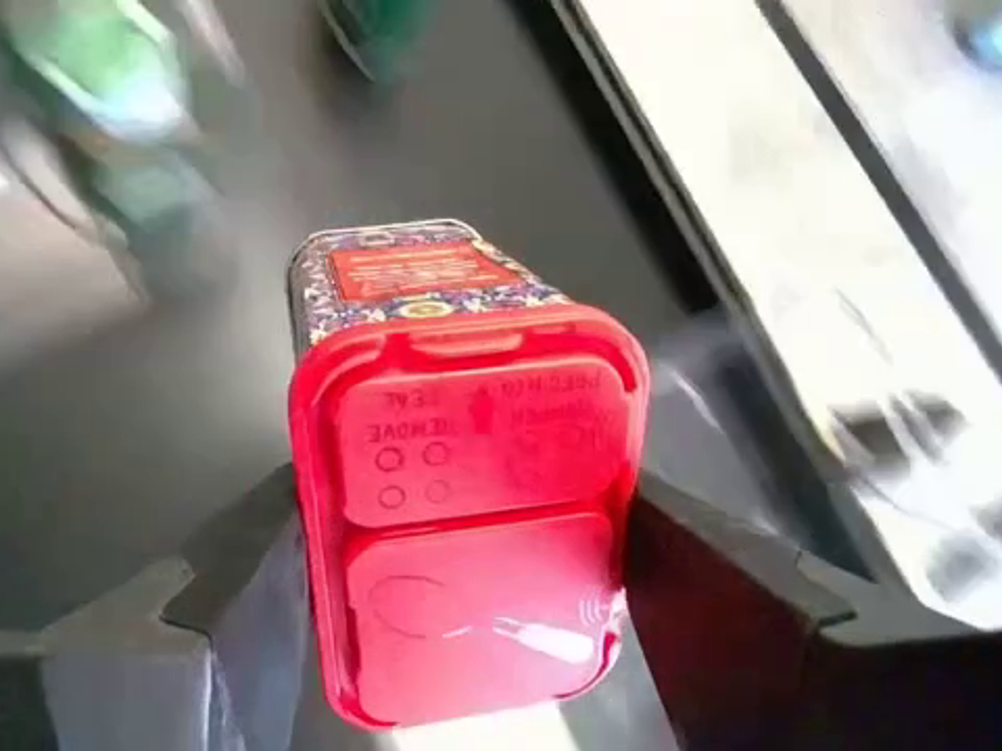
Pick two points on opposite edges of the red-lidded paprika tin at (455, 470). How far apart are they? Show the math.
Physical span: about 4.6 cm
Edge pixels: (297, 485), (640, 453)
Span in pixels = sqrt((640 - 297)^2 + (485 - 453)^2) = 344 px
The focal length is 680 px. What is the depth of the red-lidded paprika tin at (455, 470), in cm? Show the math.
Depth = focal length * physical span / span in pixels = 680 * 4.6 / 344 = 9.1 cm
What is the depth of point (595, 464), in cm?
8.9
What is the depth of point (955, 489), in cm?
40.1
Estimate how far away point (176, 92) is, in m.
0.257
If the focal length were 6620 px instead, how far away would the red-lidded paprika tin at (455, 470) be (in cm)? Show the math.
Depth = focal length * physical span / span in pixels = 6620 * 4.6 / 344 = 88.5 cm
